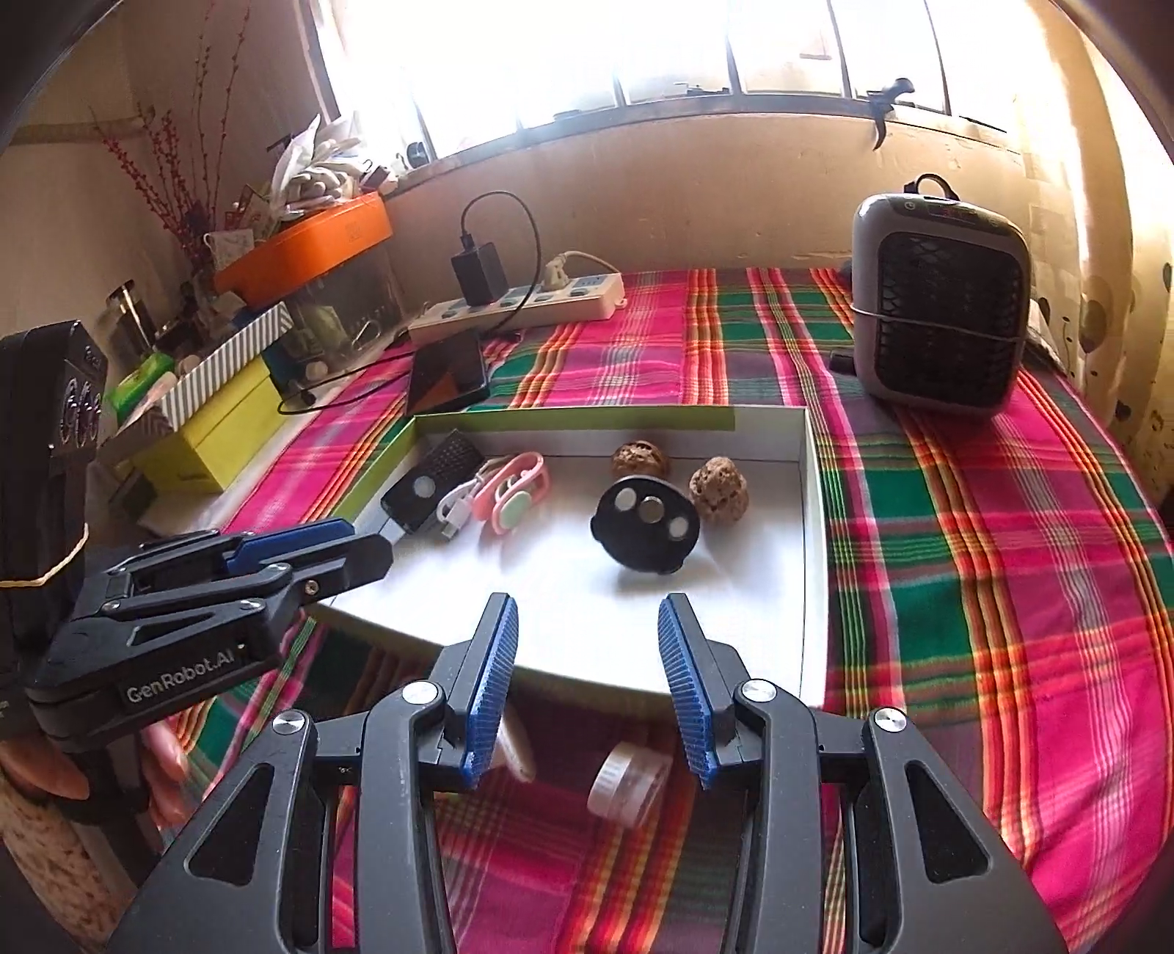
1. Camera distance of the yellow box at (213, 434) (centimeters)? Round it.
The depth is 37 cm.
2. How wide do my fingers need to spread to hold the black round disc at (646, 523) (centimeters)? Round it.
Something like 5 cm.
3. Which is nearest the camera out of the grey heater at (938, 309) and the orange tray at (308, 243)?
The grey heater.
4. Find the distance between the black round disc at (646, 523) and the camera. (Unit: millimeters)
Around 193 mm.
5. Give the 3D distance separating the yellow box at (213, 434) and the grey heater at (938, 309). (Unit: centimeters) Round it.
About 63 cm apart.
